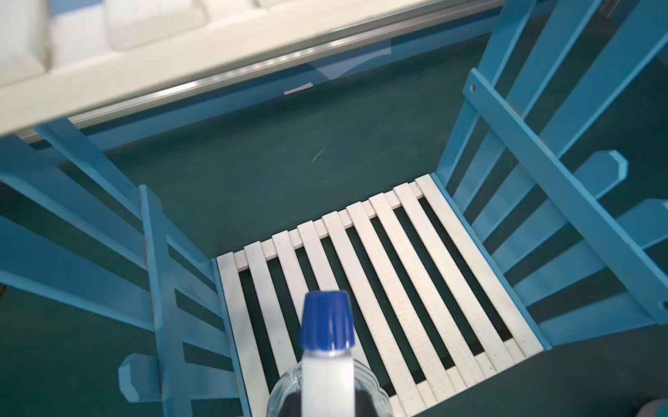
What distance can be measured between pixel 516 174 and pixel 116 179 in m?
0.29

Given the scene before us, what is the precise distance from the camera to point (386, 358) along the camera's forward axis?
10.19 inches

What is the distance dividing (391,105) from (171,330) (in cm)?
37.3

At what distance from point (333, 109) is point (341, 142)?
5.9 cm

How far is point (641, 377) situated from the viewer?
25.3 centimetres

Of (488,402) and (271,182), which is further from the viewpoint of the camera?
(271,182)

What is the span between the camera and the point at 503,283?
28.6 cm

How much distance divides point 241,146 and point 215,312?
0.21m

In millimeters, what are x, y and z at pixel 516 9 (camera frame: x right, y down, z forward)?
(118, -120, 194)

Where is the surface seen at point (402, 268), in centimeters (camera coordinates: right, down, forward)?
(7.3, 6.2, 30.5)

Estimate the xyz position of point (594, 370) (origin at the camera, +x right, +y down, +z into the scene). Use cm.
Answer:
(24.3, 14.1, 25.7)

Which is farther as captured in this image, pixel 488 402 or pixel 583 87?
pixel 488 402

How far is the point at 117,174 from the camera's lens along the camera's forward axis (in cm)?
18.8

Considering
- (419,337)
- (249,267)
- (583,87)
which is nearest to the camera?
(583,87)

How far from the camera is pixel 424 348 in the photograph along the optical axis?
262mm

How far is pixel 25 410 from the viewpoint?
25.7 cm

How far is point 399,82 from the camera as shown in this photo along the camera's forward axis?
0.44 meters

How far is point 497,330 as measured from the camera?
0.893 ft

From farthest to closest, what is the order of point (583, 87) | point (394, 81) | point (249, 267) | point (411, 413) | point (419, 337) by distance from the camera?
point (394, 81) > point (249, 267) > point (419, 337) > point (411, 413) > point (583, 87)

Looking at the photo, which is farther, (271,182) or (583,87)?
(271,182)

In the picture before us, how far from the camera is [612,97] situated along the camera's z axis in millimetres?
158

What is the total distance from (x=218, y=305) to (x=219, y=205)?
121mm

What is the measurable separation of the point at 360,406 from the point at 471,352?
9.69 inches
